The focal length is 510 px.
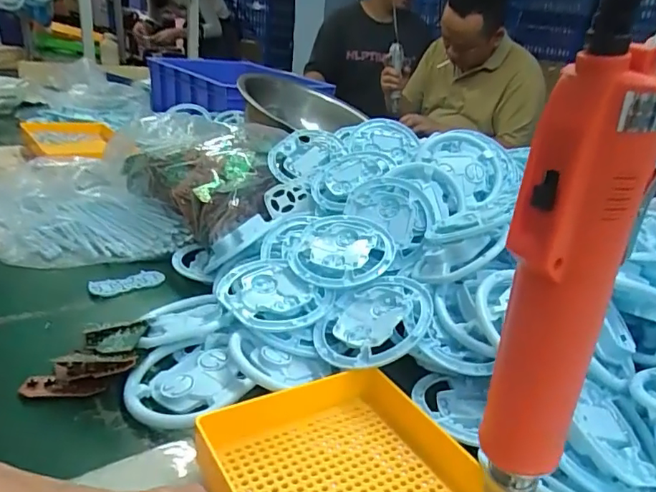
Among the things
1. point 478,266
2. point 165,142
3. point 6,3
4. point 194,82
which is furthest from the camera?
point 6,3

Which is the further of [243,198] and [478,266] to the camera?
[243,198]

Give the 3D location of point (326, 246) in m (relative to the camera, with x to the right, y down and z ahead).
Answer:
(0.000, 0.001, 0.522)

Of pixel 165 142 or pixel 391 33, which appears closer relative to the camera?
pixel 165 142

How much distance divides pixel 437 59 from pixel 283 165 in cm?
136.7

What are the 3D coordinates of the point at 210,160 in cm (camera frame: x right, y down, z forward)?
(-14.8, -11.0, 66.1)

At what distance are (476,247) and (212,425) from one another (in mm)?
268

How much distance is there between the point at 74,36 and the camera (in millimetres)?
2244

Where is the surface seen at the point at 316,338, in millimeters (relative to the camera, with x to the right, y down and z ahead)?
(-9, 82, 453)

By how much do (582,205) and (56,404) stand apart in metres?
0.41

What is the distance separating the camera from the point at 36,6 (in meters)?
2.20

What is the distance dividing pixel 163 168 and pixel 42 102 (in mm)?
954

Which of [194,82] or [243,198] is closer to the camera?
[243,198]

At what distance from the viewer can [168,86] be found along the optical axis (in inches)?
52.95

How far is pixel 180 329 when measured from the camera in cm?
46.9

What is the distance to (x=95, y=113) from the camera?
135.5 centimetres

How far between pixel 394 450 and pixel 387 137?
466 millimetres

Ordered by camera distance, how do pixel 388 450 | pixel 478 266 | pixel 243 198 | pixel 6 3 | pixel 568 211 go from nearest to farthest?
pixel 568 211
pixel 388 450
pixel 478 266
pixel 243 198
pixel 6 3

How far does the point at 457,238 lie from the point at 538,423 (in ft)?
0.92

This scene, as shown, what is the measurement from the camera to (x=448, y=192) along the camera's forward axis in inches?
23.08

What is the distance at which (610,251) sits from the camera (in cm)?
15.9

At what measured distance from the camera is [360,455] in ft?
1.18

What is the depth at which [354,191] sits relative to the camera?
57.2 cm
